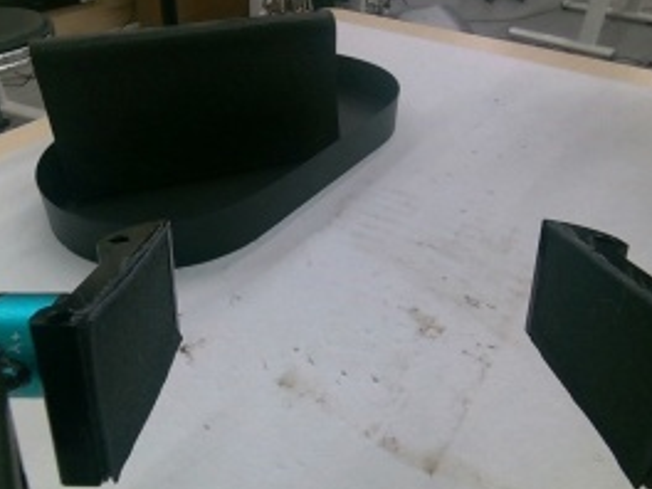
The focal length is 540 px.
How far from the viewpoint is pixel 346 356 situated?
0.247 m

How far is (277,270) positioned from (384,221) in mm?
80

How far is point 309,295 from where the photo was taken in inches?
10.99

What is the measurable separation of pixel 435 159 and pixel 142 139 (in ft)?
0.678

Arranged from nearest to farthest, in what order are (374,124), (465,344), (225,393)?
(225,393) → (465,344) → (374,124)

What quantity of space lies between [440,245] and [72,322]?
0.877 feet

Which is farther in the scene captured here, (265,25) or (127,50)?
(265,25)

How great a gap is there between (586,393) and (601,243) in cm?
2.6

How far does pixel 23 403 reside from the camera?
221 millimetres

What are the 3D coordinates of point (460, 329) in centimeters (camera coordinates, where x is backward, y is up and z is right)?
(-26.4, -4.2, 6.6)

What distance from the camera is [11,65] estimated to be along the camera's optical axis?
973mm

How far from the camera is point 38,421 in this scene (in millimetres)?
215

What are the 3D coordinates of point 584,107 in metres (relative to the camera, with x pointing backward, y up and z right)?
(-0.479, 0.121, 0.227)

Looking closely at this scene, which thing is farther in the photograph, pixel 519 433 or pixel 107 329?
pixel 519 433

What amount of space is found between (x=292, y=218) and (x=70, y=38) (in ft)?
0.553

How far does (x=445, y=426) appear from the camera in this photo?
0.221 metres

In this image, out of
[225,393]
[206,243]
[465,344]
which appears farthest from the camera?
[206,243]

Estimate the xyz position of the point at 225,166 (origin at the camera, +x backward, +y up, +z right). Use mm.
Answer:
(-368, 54, -69)

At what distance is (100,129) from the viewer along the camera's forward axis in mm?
324

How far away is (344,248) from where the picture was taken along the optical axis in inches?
12.24

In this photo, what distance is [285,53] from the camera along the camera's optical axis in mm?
349

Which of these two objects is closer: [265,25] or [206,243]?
[206,243]

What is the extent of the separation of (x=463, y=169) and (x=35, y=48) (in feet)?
0.924
